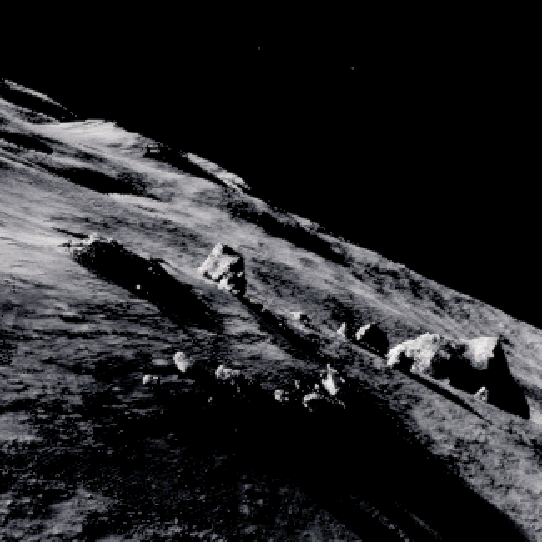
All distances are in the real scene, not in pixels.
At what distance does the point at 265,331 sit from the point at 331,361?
632 centimetres

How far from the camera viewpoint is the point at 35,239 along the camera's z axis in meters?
23.1

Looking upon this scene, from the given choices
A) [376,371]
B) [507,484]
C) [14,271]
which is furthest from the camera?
[376,371]

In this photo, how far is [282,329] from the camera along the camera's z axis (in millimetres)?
30836

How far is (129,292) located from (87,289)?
7.51 ft

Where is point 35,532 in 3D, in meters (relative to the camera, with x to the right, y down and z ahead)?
(-3.80, 4.23, 7.79)

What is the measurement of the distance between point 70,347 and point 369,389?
60.8ft

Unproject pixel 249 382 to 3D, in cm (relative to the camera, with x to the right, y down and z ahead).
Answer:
(-72, 368, 1695)

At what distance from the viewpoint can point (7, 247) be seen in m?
19.4

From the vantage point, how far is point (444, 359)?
55494mm

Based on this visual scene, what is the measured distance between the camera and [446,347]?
5736 centimetres

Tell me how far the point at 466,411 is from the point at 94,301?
28535 millimetres

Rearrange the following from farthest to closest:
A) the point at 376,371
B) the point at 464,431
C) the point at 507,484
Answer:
the point at 376,371 → the point at 464,431 → the point at 507,484

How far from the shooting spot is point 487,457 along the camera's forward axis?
28.5 metres

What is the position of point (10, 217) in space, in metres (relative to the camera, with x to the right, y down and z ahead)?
(-13.45, -2.65, 27.03)

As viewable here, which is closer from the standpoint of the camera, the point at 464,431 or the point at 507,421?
the point at 464,431

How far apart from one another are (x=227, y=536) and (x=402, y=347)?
47.8 m

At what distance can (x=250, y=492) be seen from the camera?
12934mm

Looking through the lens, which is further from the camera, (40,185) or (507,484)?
(40,185)

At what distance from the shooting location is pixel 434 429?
28672 mm

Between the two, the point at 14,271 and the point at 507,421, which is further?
the point at 507,421

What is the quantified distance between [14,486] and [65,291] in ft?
33.2

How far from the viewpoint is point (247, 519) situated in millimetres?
11889
